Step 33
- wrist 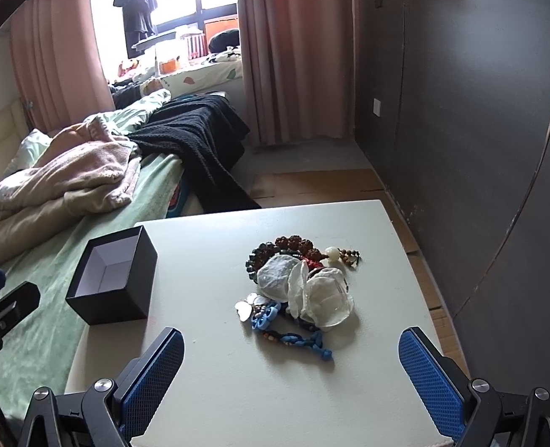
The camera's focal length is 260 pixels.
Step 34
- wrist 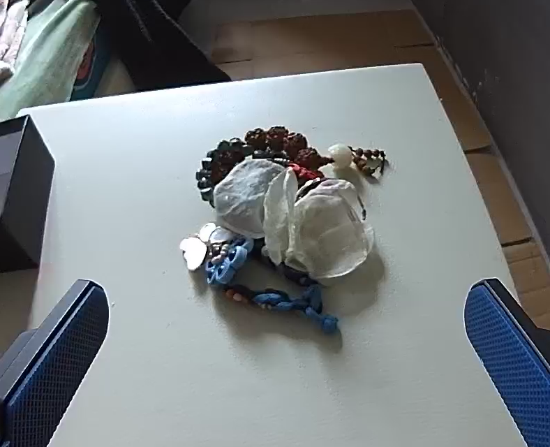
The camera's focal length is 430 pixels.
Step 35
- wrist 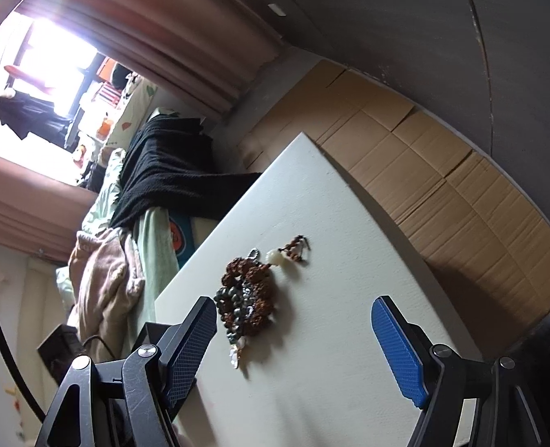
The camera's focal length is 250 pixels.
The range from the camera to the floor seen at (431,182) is 57.1 centimetres.
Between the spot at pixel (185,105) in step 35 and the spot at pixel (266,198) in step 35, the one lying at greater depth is the spot at pixel (185,105) in step 35.
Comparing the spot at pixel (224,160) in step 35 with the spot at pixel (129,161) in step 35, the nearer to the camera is the spot at pixel (129,161) in step 35.
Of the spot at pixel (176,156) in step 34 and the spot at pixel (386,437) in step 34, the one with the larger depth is the spot at pixel (176,156) in step 34.
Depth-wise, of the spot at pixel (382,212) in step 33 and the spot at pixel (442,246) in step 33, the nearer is the spot at pixel (382,212) in step 33.
